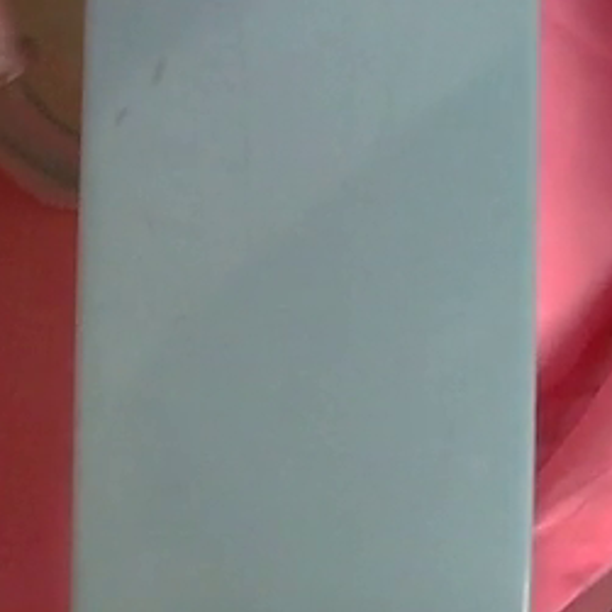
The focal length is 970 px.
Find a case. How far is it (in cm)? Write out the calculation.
Pixel: (303, 342)
Edge pixels: (80, 437), (533, 444)
Apparent size = √((533 − 80)² + (444 − 437)²) = 453 px
Real size ≈ 3.1 cm
Depth = focal length × real size ÷ apparent size = 970 × 3.1 ÷ 453 = 6.6 cm
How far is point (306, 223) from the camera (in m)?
0.066
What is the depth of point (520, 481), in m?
0.066
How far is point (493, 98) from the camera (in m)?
0.067
